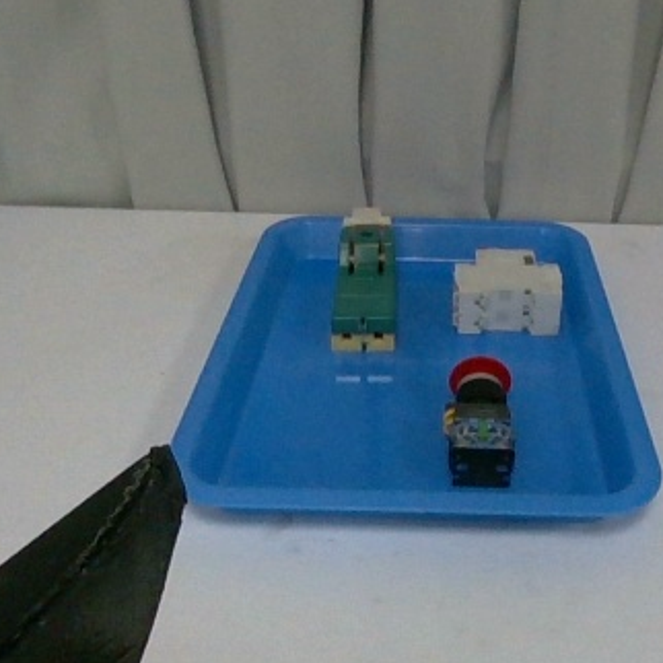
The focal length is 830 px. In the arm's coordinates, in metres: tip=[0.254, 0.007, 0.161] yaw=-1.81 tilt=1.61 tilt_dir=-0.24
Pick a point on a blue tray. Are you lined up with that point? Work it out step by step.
Blue tray: at (297, 425)
Where the gripper would land if it went straight down: below the image
Offset right in the image ≈ -0.083 m
Offset up in the image ≈ 0.331 m
Image right, in the arm's axes = (cos(yaw), sin(yaw)) = (cos(-1.81), sin(-1.81)) = (-0.237, -0.972)
Image up, in the arm's axes = (-sin(yaw), cos(yaw)) = (0.972, -0.237)
Move = offset right * image right + offset up * image up = -0.083 * (-0.237, -0.972) + 0.331 * (0.972, -0.237) = (0.341, 0.002) m
New position = tip + move = (0.254, 0.007) + (0.341, 0.002) = (0.595, 0.009) m
Distance to move = sqrt(0.341^2 + 0.002^2) = 0.341 m
Lined up (within 0.02 m)? 0.341 >= 0.02, so no
